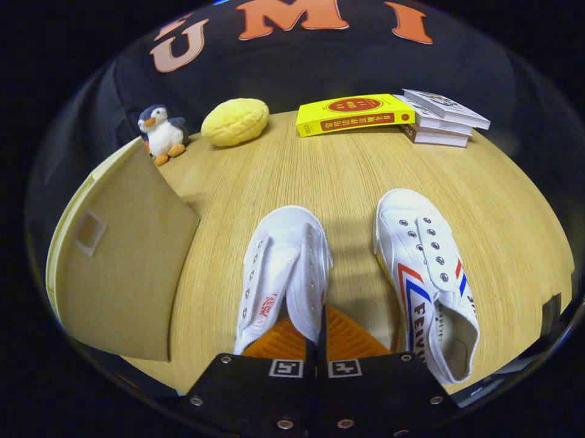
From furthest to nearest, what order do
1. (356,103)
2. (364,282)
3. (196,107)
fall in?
(196,107), (356,103), (364,282)

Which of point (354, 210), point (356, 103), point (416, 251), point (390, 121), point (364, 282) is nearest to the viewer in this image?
point (416, 251)

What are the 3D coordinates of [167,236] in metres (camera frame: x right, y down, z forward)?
(-0.157, 0.023, 0.215)

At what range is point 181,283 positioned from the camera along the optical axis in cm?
22.4

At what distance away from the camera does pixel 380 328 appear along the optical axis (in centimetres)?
14.9

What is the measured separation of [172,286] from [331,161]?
0.324 metres

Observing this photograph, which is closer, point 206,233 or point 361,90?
point 206,233

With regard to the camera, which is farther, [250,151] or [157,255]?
[250,151]

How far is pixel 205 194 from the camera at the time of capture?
34.0 cm

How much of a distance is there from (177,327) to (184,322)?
1.8cm

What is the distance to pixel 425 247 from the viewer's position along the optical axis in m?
0.144

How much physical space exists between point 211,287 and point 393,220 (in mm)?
221

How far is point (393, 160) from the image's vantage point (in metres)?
0.299

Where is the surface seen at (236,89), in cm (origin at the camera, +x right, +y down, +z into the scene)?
(-21.3, -52.2, 53.9)

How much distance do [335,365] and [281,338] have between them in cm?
4.3

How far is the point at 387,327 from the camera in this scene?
0.147 metres

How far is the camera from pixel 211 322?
0.185 m

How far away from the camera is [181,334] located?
17.7cm

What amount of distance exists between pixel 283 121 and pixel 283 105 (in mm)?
170

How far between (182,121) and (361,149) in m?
0.505

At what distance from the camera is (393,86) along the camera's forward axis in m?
0.443

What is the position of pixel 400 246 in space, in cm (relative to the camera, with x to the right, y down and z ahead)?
(9.3, 2.7, 15.3)

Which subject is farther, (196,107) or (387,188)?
(196,107)
